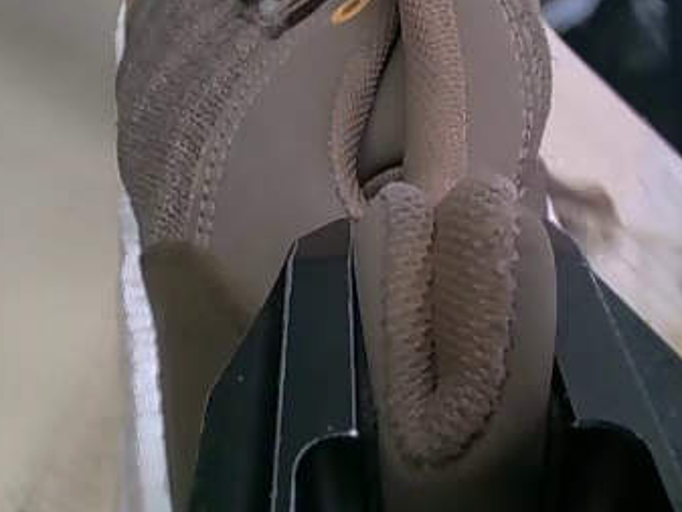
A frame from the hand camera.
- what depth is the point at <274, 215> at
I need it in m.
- 0.105 metres
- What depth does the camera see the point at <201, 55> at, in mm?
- 134 millimetres
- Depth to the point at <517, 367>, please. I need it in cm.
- 6.5 centimetres
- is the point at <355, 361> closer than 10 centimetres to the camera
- Yes
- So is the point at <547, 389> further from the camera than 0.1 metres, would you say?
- No
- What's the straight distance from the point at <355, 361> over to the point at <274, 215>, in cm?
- 4.4 centimetres
